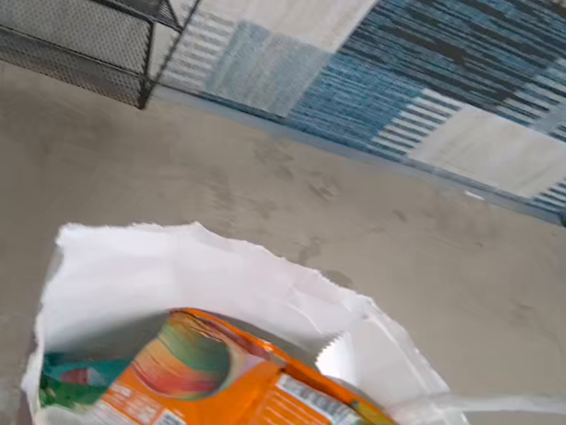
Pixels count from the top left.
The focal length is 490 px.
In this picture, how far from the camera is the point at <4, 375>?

~36.2 centimetres.

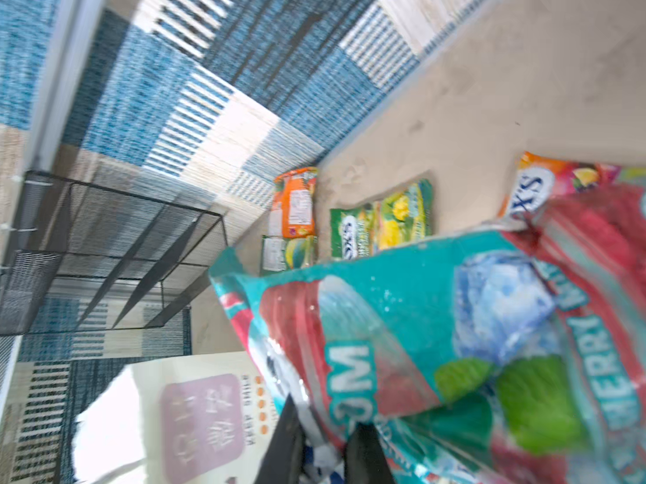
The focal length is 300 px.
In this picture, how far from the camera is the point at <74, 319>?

~71.6 centimetres.

